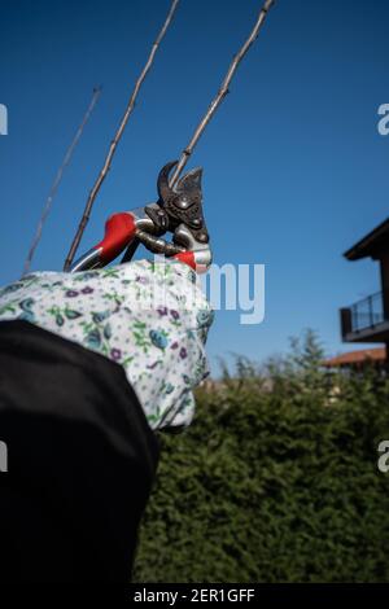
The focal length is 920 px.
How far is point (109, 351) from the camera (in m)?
0.701
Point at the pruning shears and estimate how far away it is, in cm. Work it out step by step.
Position in the image: (156, 226)
Endpoints: (70, 267), (201, 206)
Apparent span = sqrt((201 - 70)^2 + (267 - 206)^2) = 145 px
Physical span: about 13.8 cm
Depth = focal length * physical span / apparent span = 920 * 13.8 / 145 = 87.6 cm
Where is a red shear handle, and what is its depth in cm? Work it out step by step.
Position in the image: (116, 236)
Endpoints: (101, 261), (129, 214)
Apparent span = sqrt((129 - 101)^2 + (261 - 214)^2) = 55 px
Physical span: about 5.1 cm
Depth = focal length * physical span / apparent span = 920 * 5.1 / 55 = 85.3 cm
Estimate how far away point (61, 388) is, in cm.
66.1
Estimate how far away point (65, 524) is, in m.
0.647
